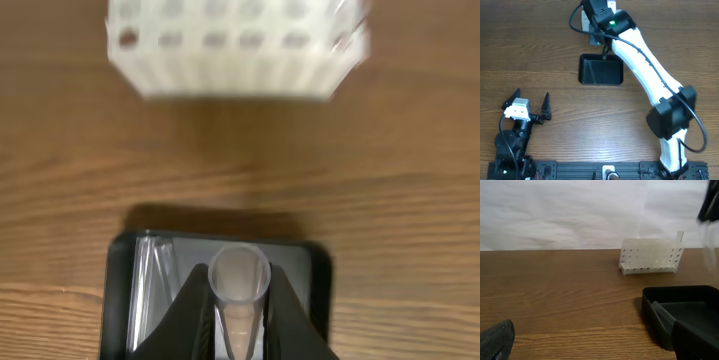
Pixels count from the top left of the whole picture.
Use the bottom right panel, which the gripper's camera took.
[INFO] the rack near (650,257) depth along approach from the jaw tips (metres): 0.380
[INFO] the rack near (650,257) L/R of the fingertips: right
